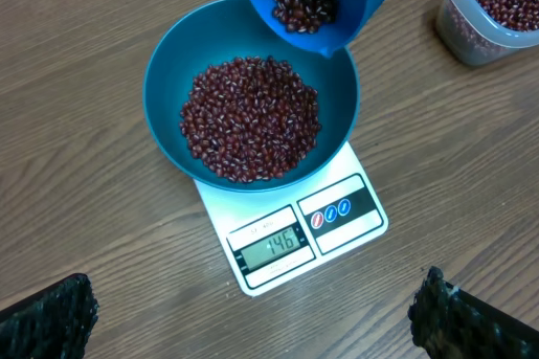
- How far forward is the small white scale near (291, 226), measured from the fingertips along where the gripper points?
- About 8 in along the axis.
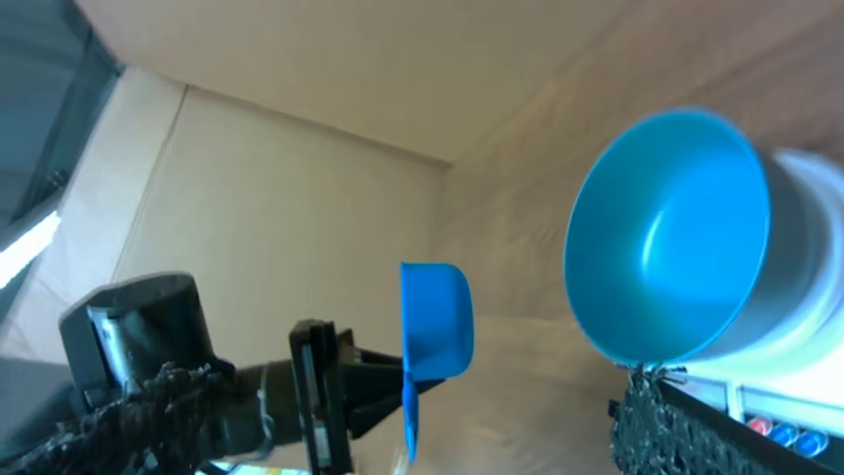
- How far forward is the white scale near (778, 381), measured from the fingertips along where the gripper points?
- About 5 in along the axis.
